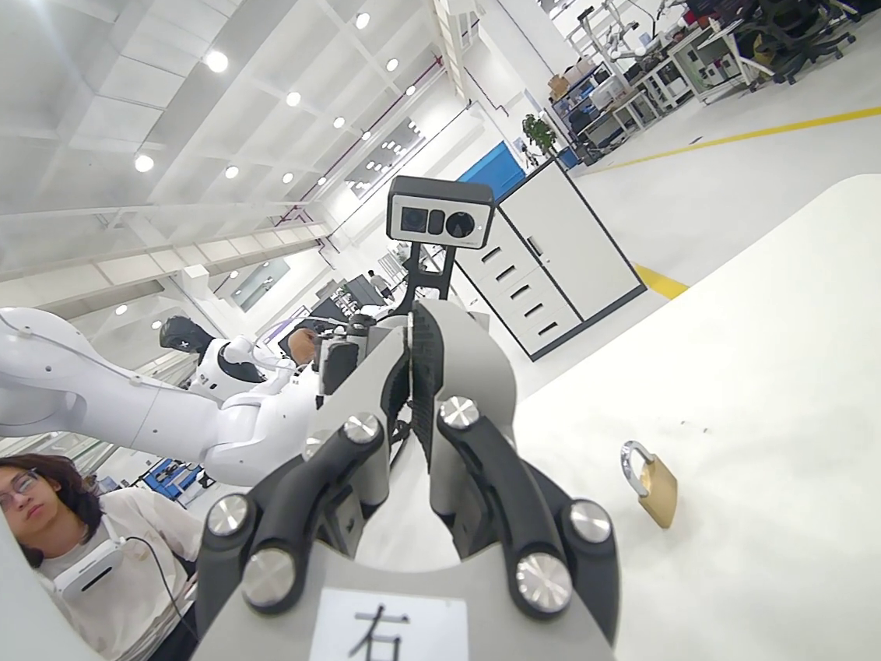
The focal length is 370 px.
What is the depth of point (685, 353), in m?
0.396
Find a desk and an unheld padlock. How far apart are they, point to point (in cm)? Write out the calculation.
Desk: at (747, 368), depth ≈ 32.0 cm
Unheld padlock: at (648, 490), depth ≈ 27.0 cm
Gap across the image ≈ 15.3 cm
Depth gap = 32.0 - 27.0 = 5.0 cm
Distance = sqrt(gap across the image^2 + depth gap^2) = sqrt(15.3^2 + 5.0^2) = 16.1 cm
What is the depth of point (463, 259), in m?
2.121
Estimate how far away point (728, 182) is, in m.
2.345
